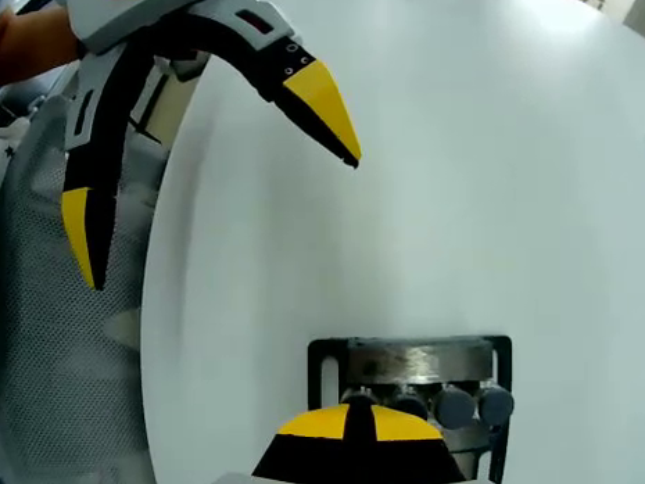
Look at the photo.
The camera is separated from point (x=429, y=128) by 22.6 cm.
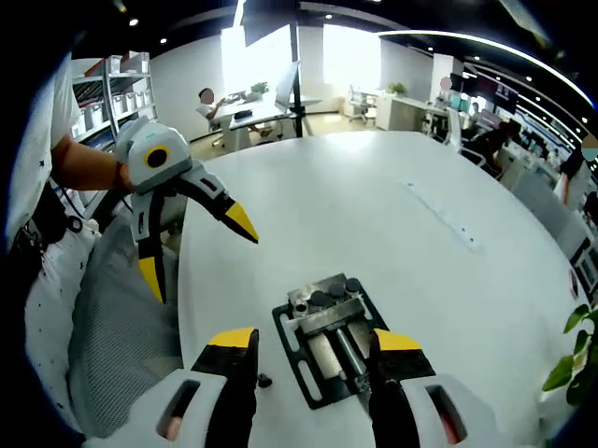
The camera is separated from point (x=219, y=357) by 6.9 cm.
